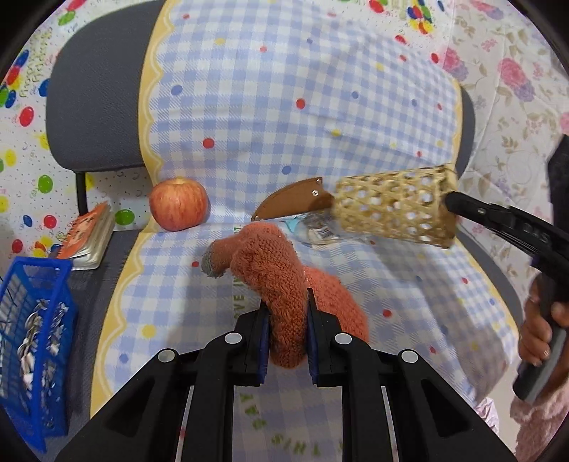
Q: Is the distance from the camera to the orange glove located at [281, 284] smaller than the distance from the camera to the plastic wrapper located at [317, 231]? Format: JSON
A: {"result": true}
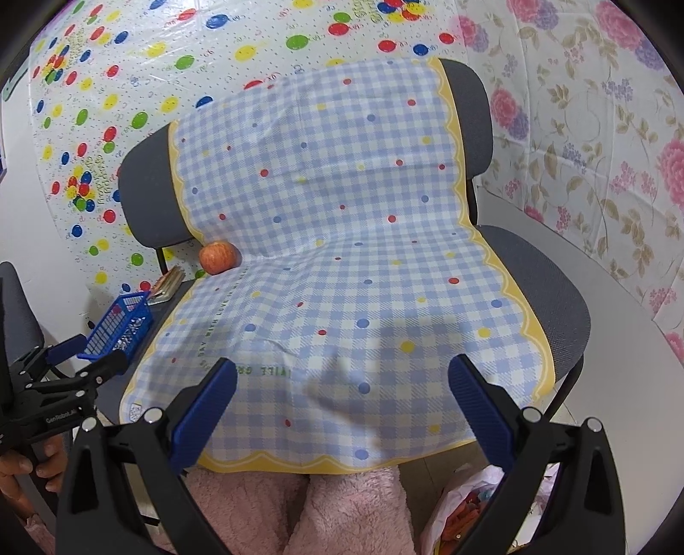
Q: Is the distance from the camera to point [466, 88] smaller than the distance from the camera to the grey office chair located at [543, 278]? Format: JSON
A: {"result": false}
